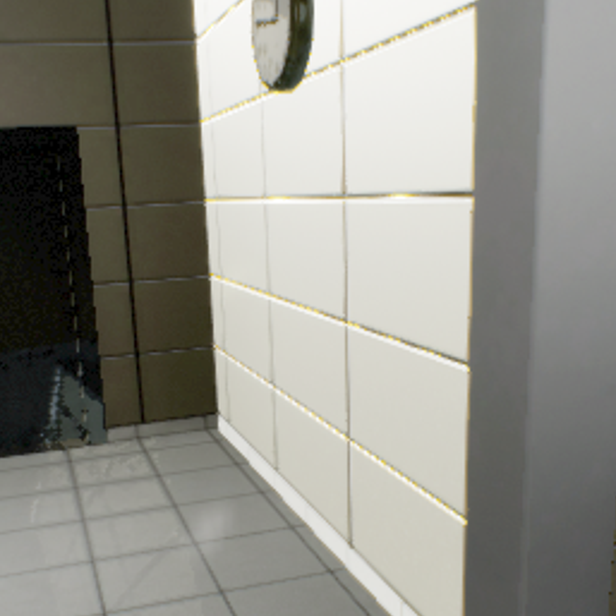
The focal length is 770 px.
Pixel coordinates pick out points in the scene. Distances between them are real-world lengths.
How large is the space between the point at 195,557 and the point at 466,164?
85.8 inches

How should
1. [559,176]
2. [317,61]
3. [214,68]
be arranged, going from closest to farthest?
[559,176]
[317,61]
[214,68]

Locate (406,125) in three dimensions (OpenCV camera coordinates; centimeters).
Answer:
(30, -58, 264)

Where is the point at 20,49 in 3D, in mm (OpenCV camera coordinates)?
(-1781, -1565, 4715)

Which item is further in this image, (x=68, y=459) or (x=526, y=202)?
(x=68, y=459)

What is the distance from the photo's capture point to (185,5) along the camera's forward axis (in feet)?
16.6

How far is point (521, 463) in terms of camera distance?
2.11 metres

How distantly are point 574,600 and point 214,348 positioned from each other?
353 cm

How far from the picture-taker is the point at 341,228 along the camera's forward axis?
10.4 ft

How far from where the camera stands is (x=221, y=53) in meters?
4.58

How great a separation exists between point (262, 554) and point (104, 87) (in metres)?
3.12

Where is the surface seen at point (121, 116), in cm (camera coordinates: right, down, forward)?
(-123, -121, 498)

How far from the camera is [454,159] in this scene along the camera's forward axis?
238cm

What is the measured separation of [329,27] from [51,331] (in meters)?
2.94

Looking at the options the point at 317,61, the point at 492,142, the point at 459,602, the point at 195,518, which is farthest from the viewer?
the point at 195,518

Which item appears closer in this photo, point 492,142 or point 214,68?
point 492,142

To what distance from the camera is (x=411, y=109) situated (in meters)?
2.60

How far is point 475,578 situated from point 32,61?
402 cm

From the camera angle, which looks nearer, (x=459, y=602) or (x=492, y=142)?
(x=492, y=142)

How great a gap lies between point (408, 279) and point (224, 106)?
2374 millimetres

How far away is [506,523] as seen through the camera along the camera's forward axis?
2192 millimetres

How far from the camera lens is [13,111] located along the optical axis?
4.73 meters

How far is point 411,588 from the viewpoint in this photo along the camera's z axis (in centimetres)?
284
